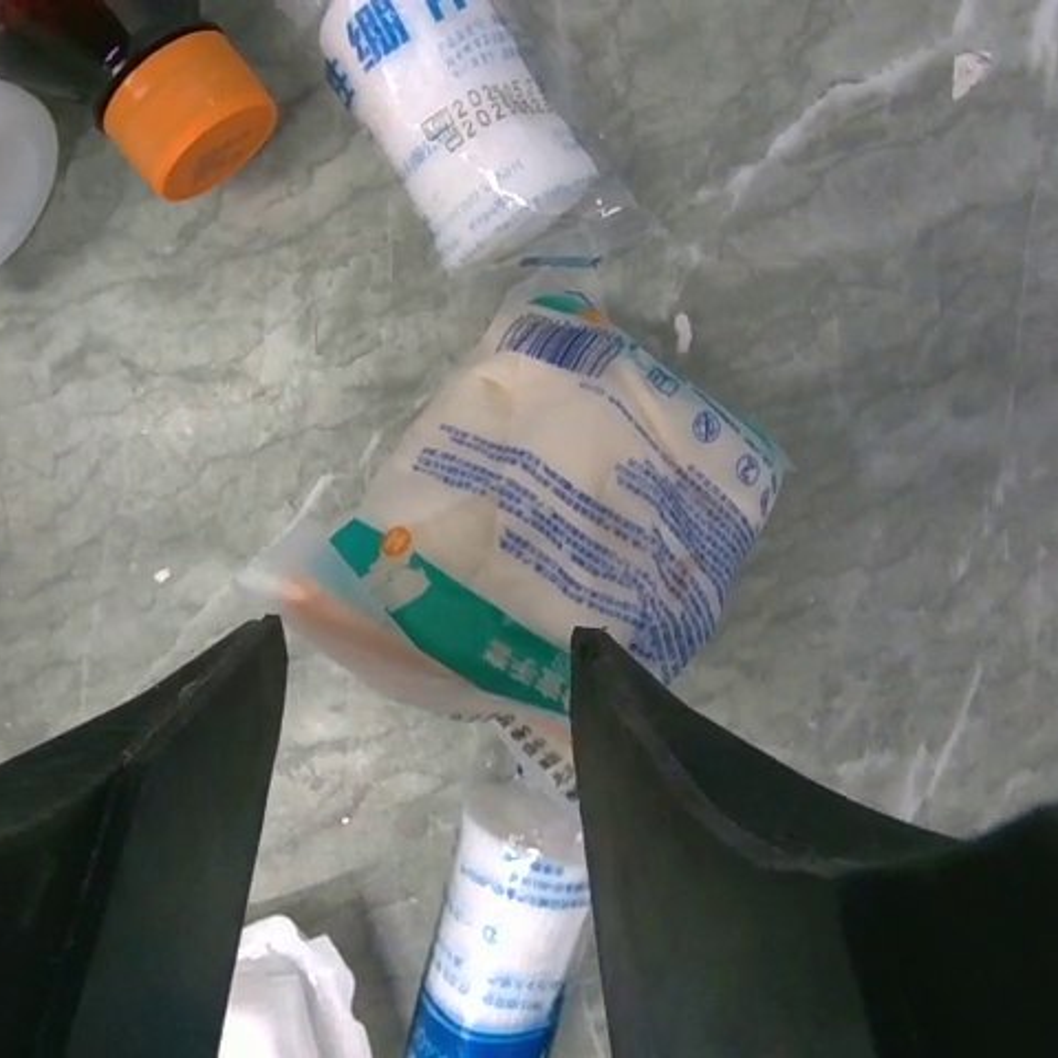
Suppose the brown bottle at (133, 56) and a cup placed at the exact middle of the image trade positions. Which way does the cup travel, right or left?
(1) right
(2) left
(2)
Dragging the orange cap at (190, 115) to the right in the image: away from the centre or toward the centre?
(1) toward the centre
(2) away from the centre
(1)
